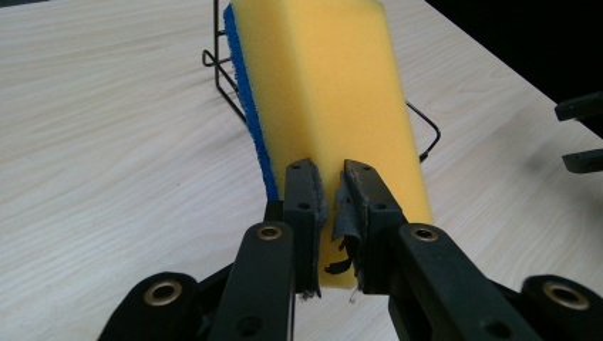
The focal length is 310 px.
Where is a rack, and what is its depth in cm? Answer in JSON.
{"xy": [229, 93], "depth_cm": 33.4}
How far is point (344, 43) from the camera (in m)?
0.110
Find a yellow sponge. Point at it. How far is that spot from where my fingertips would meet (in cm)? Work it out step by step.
Where the fingertips would meet: pixel (327, 191), depth ≈ 11.4 cm
Yellow sponge: pixel (334, 107), depth ≈ 10.6 cm
Forward = object depth - fingertip depth = 10.6 - 11.4 = -0.8 cm
Right of the fingertips ≈ 0.2 cm
Down from the fingertips ≈ -2.9 cm
Straight-line distance = sqrt(forward^2 + right^2 + down^2) = sqrt((-0.8)^2 + 0.2^2 + (-2.9)^2) = 3.0 cm
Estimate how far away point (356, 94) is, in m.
0.111
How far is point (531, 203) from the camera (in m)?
0.347
